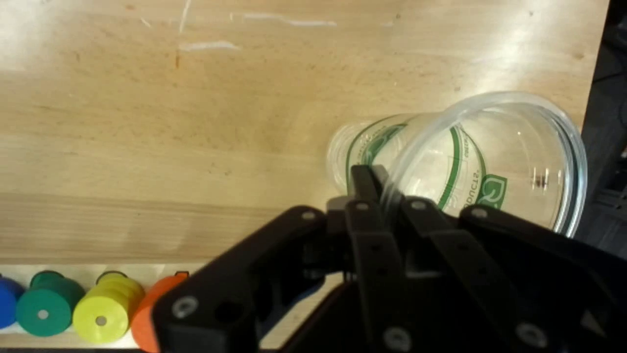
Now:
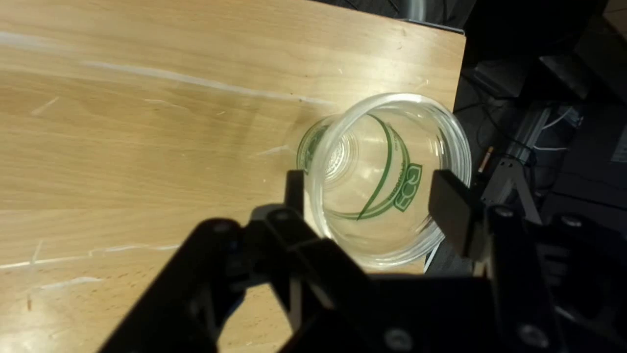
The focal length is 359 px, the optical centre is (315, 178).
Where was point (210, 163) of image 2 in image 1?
out of view
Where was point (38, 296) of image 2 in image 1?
[186, 56]
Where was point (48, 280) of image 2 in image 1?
[194, 40]
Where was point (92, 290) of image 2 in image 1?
[231, 60]
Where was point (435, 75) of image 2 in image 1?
out of view
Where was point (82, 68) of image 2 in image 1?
out of view
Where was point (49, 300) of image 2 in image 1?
[194, 62]
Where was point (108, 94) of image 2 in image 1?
out of view
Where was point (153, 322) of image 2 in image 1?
on the gripper
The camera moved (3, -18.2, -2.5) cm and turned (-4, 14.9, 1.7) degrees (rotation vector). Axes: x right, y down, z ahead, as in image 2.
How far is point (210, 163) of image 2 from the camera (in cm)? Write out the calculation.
In image 1: out of view, so can't triangulate
Depth by eye ~ 26.7 cm
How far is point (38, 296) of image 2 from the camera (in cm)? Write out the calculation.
In image 1: (186, 56)
Lens distortion: small
Corrected for the turn = (186, 56) rotated by (4, -14.9, -1.7) degrees = (56, 13)
Parallax in y = 13 - 296 = -283 px
Pixels from centre = 13 - 178 = -165 px
Depth = (focal length * move down - pixels from centre * move ahead) / parallax = (359 * (-18.2) - (-165) * (-2.5)) / (-283) = (-6533.8 - 412.5) / (-283) = -6946.3 / (-283) = 24.5 cm
